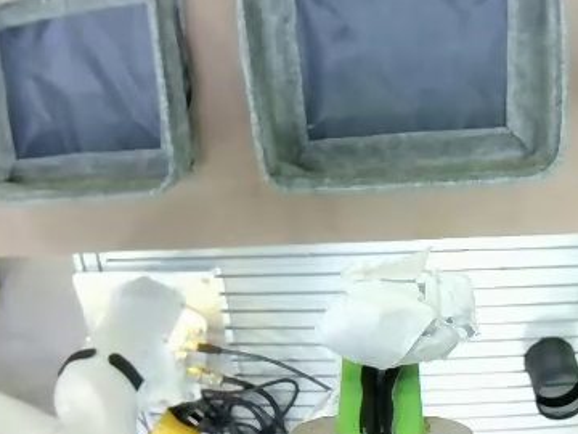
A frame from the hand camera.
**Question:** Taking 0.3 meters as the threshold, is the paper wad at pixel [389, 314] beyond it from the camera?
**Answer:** no

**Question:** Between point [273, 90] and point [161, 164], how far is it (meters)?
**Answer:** 0.156 meters

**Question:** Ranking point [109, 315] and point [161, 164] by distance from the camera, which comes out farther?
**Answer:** point [109, 315]

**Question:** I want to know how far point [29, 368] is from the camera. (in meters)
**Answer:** 1.917 meters

